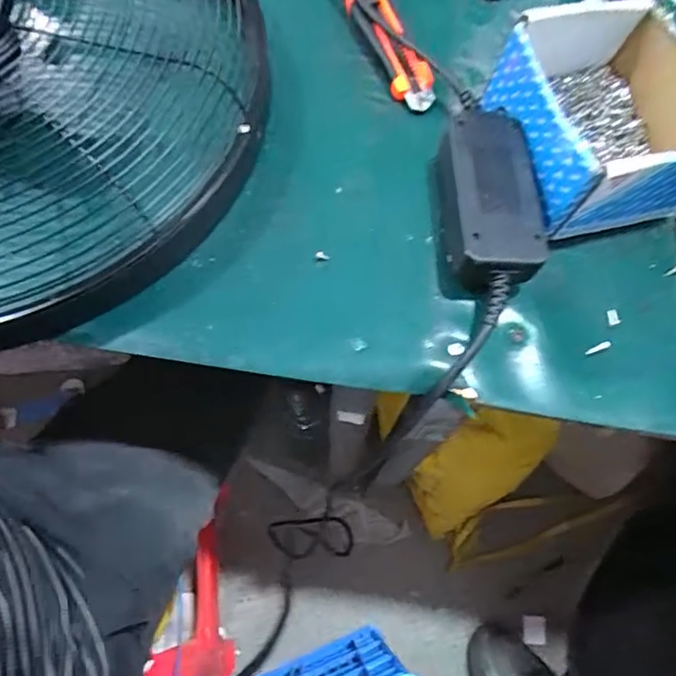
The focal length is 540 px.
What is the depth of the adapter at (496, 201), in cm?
35.3
